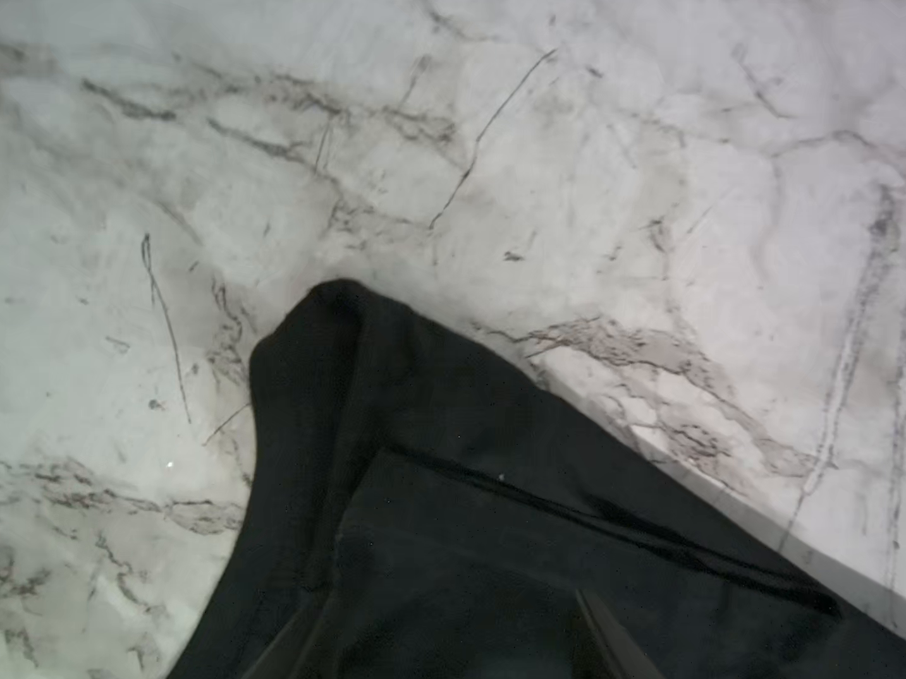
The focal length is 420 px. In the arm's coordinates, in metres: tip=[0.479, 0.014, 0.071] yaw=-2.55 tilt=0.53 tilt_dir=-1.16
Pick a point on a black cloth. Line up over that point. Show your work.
Black cloth: pixel (444, 501)
Where the gripper would land: (431, 530)
Offset right in the picture ≈ 0.005 m
Offset up in the picture ≈ 0.009 m
Picture right, in the arm's axes = (cos(yaw), sin(yaw)) = (cos(-2.55), sin(-2.55)) = (-0.830, -0.558)
Picture up, in the arm's axes = (-sin(yaw), cos(yaw)) = (0.558, -0.830)
Move = offset right * picture right + offset up * picture up = 0.005 * (-0.830, -0.558) + 0.009 * (0.558, -0.830) = (0.001, -0.010) m
Target = tip + move = (0.479, 0.014) + (0.001, -0.010) = (0.480, 0.004) m
Distance to move = sqrt(0.001^2 + (-0.010)^2) = 0.010 m
Lined up to begin with (within 0.02 m)? 0.010 < 0.02, so yes
